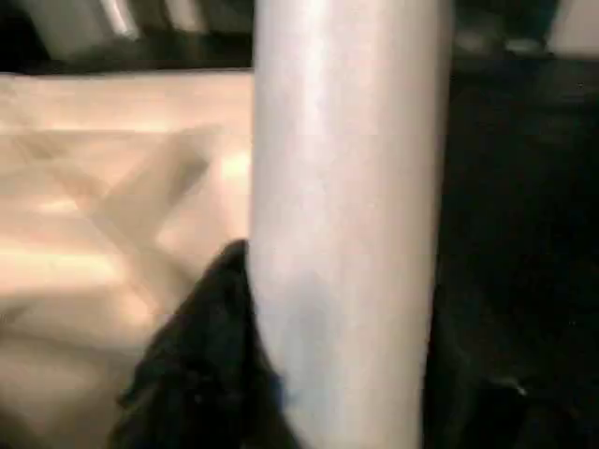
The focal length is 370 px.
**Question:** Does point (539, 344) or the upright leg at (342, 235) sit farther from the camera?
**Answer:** point (539, 344)

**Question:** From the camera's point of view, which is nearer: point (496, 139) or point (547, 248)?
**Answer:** point (547, 248)

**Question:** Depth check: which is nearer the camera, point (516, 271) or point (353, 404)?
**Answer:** point (353, 404)

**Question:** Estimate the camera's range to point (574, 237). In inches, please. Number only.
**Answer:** 8.0

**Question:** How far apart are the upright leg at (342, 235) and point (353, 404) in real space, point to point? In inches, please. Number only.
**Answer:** 1.4

